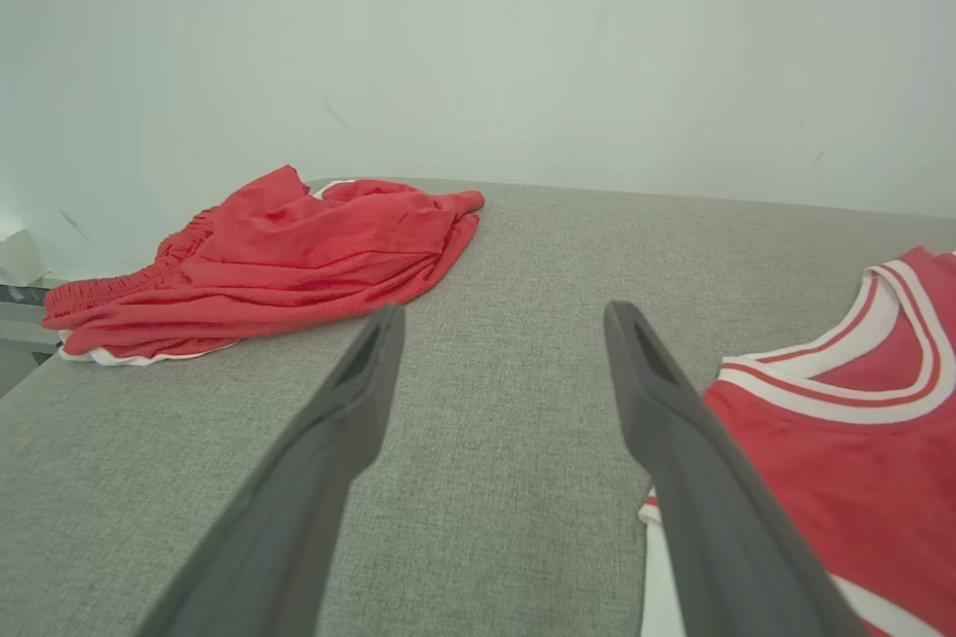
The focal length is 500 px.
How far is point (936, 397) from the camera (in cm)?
22.3
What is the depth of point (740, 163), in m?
0.579
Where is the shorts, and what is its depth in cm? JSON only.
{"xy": [283, 253], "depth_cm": 27.7}
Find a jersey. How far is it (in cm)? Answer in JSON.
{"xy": [950, 458], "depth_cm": 18.0}
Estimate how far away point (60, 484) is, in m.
0.207
